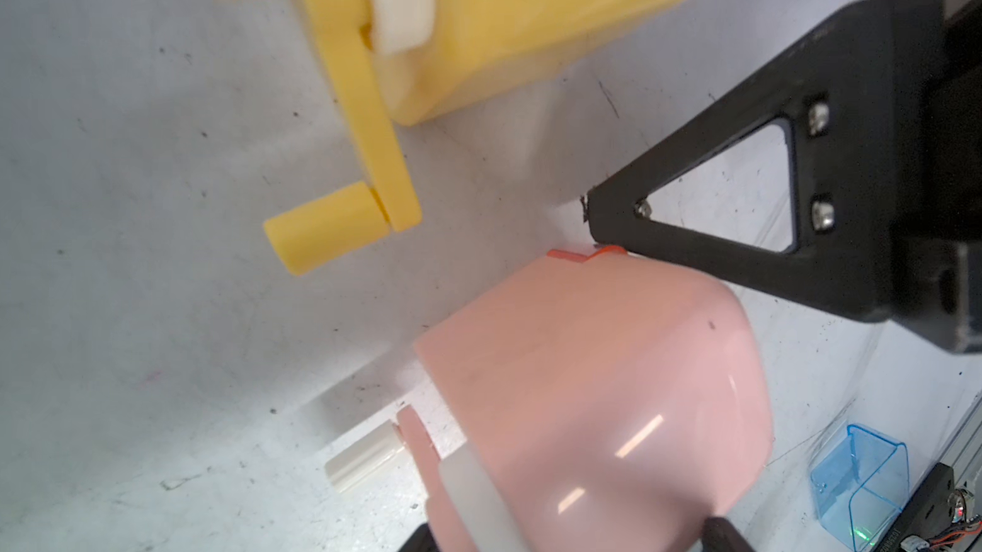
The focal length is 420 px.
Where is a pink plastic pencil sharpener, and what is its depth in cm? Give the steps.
Pixel: (591, 415)
Edges: (434, 537), (751, 328)
Span in pixels = sqrt((751 - 434)**2 + (537 - 328)**2) = 380 px
Physical span ~ 7.2 cm
Depth = focal length * physical span / span in pixels = 420 * 7.2 / 380 = 8.0 cm
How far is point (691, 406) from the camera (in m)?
0.081
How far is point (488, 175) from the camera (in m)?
0.132
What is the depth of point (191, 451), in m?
0.108
